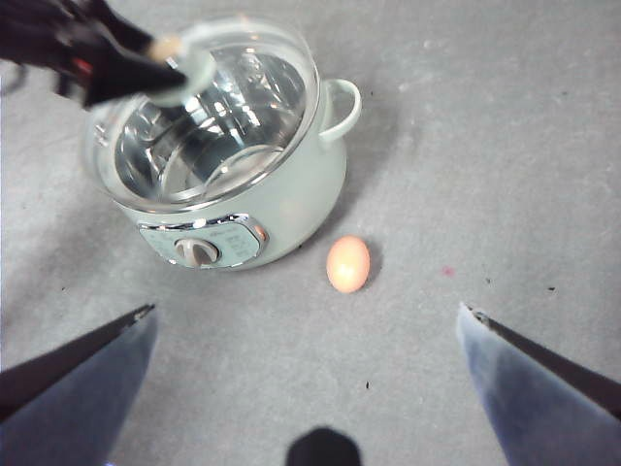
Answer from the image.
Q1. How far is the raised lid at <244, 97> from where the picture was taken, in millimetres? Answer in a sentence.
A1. The depth of the raised lid at <244, 97> is 498 millimetres.

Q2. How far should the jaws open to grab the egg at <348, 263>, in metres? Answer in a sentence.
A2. The width of the egg at <348, 263> is 0.043 metres.

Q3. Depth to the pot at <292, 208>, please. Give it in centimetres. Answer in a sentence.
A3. In this image, the depth of the pot at <292, 208> is roughly 41.1 centimetres.

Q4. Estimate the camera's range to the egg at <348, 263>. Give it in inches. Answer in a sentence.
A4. Seen from the camera, the egg at <348, 263> lies at a depth of 16.3 inches.

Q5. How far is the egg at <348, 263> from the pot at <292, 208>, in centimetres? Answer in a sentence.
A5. A straight line from the egg at <348, 263> to the pot at <292, 208> would be 7.5 centimetres long.

